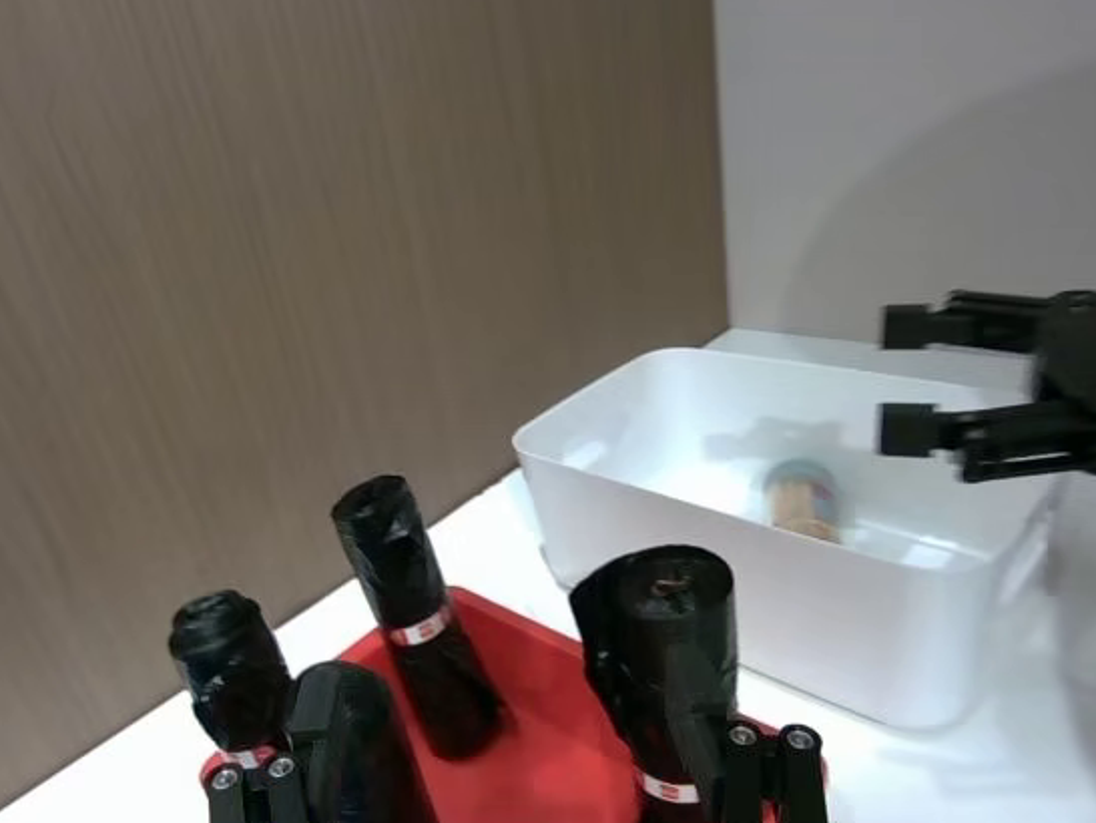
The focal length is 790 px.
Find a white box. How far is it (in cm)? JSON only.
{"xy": [659, 454], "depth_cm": 65.6}
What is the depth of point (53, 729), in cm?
49.2
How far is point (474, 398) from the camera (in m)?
0.696
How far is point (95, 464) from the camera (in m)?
0.481
